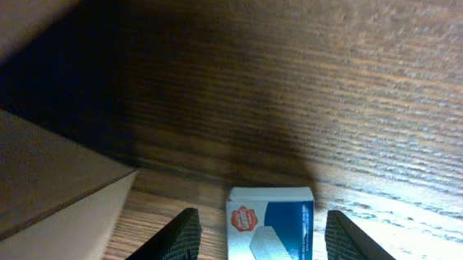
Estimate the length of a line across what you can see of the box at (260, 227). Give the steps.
Real span ~ 2.8 cm
Opposite edges: (227, 227), (312, 227)
Apparent span = 312 - 227 = 85 px
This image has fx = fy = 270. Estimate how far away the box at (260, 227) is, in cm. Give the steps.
Distance from the camera = focal length * real span / apparent span = 270 * 2.8 / 85 = 8.9 cm
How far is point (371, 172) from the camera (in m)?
0.103
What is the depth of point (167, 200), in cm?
11.0
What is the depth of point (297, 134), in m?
0.103
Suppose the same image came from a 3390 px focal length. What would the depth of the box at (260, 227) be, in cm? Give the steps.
Distance from the camera = focal length * real span / apparent span = 3390 * 2.8 / 85 = 111.7 cm
